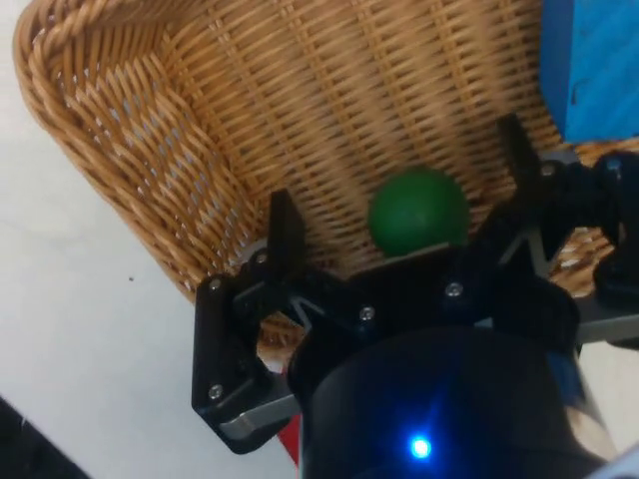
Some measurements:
**Judging by depth only, is the green ball located at (416, 211) nearer to the viewer than the blue cube located at (589, 66)? Reply YES or NO.**
NO

**Judging by depth only, is the wicker basket located at (121, 150) nearer to the viewer than the surface at (56, 214)? Reply YES or NO.**
YES

**Judging by depth only, is the surface at (550, 147) nearer to the viewer than the surface at (81, 59)? Reply YES or NO.**
NO

